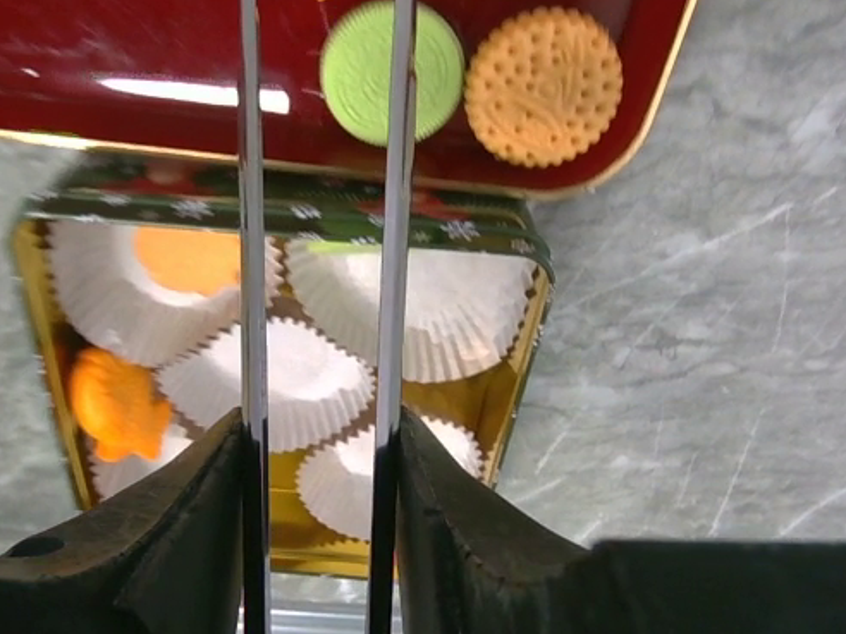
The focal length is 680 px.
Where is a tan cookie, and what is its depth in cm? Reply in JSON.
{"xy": [545, 78], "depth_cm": 20.7}
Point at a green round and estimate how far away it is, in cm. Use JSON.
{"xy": [355, 74], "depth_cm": 21.3}
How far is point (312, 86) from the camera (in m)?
0.224
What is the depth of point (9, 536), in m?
0.383
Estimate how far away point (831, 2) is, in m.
0.204
